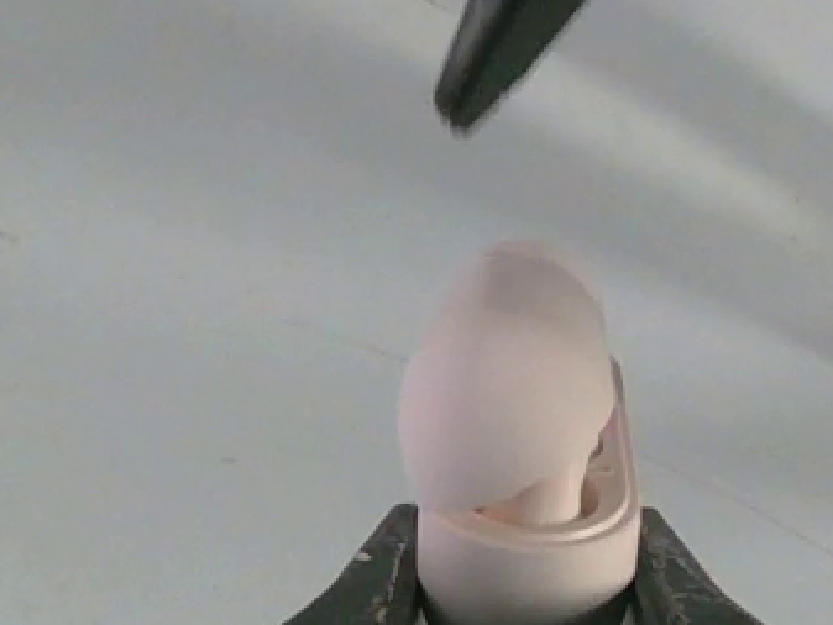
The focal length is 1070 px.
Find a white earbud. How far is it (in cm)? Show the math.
Position in the image: (512, 396)
Edges: (410, 480), (628, 450)
Span in the image = √((628 − 410)² + (480 − 450)²) = 220 px
True span ≈ 2.5 cm
Depth = focal length × true span / span in the image = 1070 × 2.5 / 220 = 12.2 cm
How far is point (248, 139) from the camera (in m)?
0.465
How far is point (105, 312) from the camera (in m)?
0.407
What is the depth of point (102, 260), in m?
0.417
